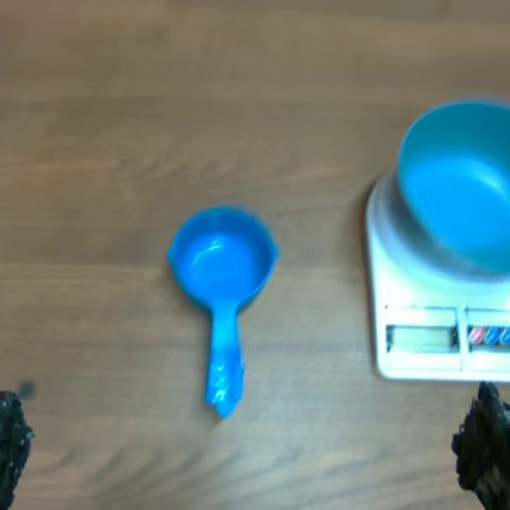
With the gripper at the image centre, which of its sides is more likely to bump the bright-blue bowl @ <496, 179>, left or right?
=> right
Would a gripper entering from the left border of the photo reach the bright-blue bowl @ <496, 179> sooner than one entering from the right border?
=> no
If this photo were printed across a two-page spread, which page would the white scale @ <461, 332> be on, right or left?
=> right
